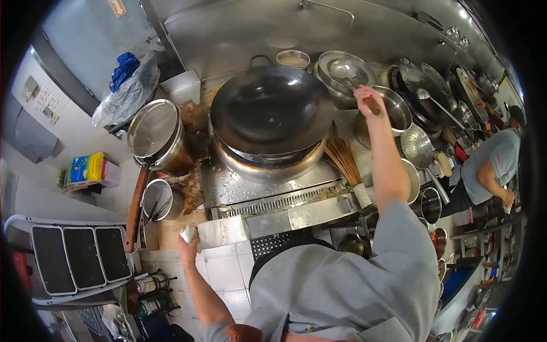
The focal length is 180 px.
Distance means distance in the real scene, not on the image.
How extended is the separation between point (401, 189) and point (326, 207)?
0.315 m

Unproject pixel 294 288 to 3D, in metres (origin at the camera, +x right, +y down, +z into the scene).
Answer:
(0.049, 0.197, 0.248)

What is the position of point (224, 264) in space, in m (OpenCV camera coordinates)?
(-0.314, 0.709, 1.192)

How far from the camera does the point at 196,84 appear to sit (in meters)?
0.854

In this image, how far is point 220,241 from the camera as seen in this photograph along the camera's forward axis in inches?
22.48

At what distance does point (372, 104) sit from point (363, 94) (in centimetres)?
6.2

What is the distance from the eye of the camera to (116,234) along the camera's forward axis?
0.763 metres

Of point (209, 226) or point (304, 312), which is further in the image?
point (209, 226)

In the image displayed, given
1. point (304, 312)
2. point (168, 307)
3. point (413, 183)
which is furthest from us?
point (168, 307)

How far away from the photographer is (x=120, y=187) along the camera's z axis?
1.339 meters

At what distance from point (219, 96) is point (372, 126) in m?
0.527

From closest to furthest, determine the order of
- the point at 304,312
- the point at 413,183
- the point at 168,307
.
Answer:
the point at 304,312
the point at 413,183
the point at 168,307

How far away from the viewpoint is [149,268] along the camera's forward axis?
1136mm

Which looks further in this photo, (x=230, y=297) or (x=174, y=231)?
(x=230, y=297)

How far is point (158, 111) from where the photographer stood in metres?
0.546

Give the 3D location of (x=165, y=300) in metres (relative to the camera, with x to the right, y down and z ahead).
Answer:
(-0.798, 1.023, 0.947)

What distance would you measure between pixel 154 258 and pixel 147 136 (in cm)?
126.9

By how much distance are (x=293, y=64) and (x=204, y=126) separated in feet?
1.958

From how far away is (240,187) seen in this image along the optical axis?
2.378ft

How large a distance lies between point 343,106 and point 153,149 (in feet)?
2.772

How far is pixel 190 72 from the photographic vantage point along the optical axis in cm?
83.8

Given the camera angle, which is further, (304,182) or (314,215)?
(304,182)

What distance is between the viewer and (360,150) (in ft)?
2.175
